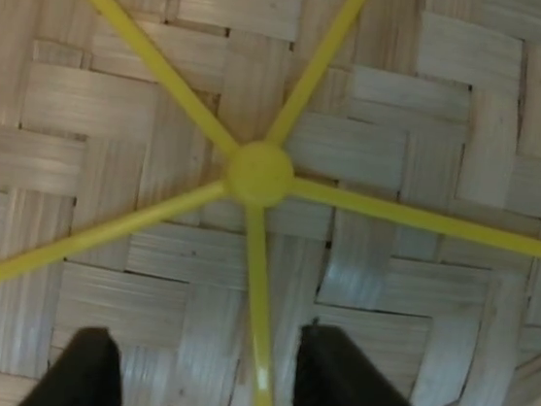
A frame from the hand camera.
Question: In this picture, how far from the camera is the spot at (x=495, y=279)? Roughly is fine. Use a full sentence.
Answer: The spot at (x=495, y=279) appears at a camera distance of 21 centimetres.

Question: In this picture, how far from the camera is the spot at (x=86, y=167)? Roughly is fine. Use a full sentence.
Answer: The spot at (x=86, y=167) appears at a camera distance of 19 centimetres.

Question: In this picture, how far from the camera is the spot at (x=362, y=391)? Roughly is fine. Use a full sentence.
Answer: The spot at (x=362, y=391) appears at a camera distance of 10 centimetres.

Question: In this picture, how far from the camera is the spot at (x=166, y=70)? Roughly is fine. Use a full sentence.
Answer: The spot at (x=166, y=70) appears at a camera distance of 19 centimetres.

